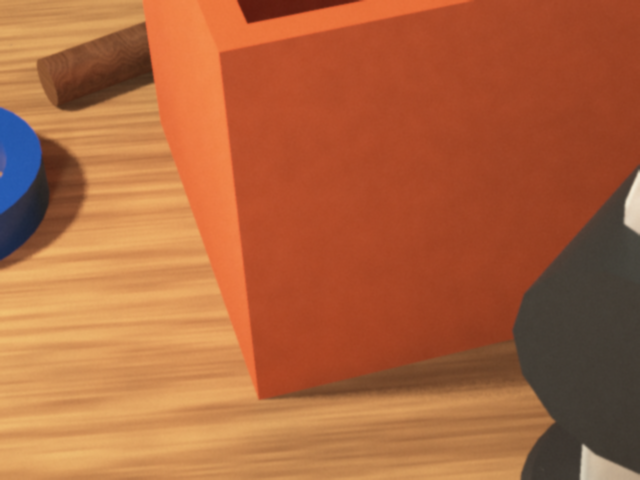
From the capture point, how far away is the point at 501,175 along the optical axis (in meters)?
0.639

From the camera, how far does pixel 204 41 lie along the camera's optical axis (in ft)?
1.965

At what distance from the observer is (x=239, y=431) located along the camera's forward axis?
667 mm

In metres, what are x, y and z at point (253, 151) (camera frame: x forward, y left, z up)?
(0.600, 0.024, 0.032)

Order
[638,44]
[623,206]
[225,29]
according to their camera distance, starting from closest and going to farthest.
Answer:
[623,206]
[225,29]
[638,44]

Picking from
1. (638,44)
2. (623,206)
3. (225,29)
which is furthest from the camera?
(638,44)

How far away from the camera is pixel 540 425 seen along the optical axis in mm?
661

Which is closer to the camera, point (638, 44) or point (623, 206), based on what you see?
point (623, 206)

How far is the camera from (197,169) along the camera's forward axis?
71.3 cm

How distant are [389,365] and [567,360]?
182 millimetres

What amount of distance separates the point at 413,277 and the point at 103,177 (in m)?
0.200

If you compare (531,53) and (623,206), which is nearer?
(623,206)

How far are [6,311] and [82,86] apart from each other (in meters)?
0.150

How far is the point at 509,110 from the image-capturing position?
2.035 ft

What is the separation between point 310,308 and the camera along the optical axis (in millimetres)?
655

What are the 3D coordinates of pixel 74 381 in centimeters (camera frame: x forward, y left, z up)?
(69.4, 10.2, -5.9)

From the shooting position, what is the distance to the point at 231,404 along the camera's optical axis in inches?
26.72

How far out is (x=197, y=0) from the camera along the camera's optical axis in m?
0.594

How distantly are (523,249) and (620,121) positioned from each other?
6.6 cm

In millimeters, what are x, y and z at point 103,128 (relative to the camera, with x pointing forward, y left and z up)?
(826, 107, 55)

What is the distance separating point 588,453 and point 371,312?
0.128 metres

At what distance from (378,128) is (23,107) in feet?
0.956
